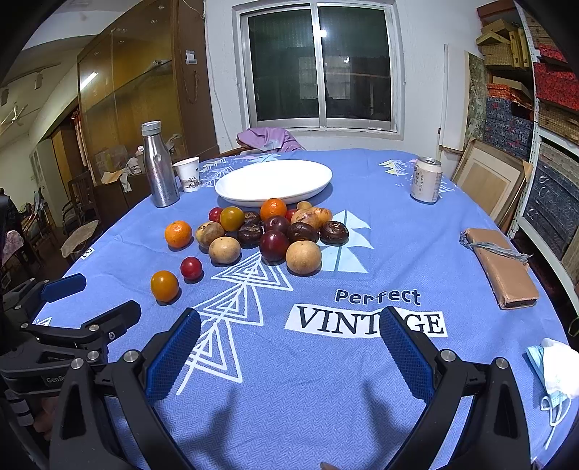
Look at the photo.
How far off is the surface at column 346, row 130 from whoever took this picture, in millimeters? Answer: About 1388 millimeters.
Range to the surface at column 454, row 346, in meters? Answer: About 0.161 meters.
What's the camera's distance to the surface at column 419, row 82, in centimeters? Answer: About 101.2 centimeters.
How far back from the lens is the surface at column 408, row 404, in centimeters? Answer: About 12.8 centimeters.
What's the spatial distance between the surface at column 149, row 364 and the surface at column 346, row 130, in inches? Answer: About 64.7 inches.
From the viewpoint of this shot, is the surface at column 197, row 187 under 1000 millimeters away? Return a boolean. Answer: True
